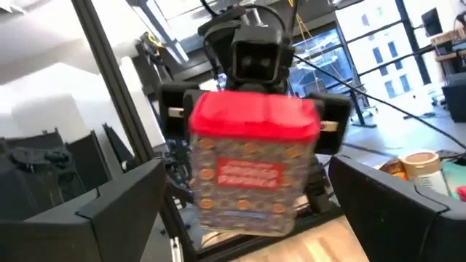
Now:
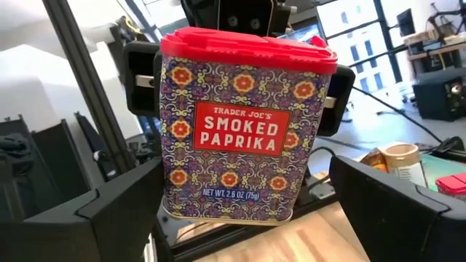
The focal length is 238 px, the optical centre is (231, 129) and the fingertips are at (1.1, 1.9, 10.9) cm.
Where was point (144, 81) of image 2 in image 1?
[175, 112]
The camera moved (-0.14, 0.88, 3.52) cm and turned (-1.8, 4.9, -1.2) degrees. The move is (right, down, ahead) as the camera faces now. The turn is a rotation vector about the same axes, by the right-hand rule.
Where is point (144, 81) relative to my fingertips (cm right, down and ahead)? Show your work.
Same point in image 1: (175, 112)
Lens distortion: small, but the point shifts too little to triangulate reliably
Depth by eye ~ 18.5 cm
Right of the camera = (x - centre x) * depth / focal length = (144 - 231) * 18.5 / 238 = -6.8 cm
Down from the camera = (y - centre y) * depth / focal length = (81 - 129) * 18.5 / 238 = -3.7 cm
Offset = (right, down, depth) - fingertips = (-6.8, -3.7, 18.5) - (1.1, 1.9, 10.9) = (-7.9, -5.6, 7.6) cm
Between the fingers? no
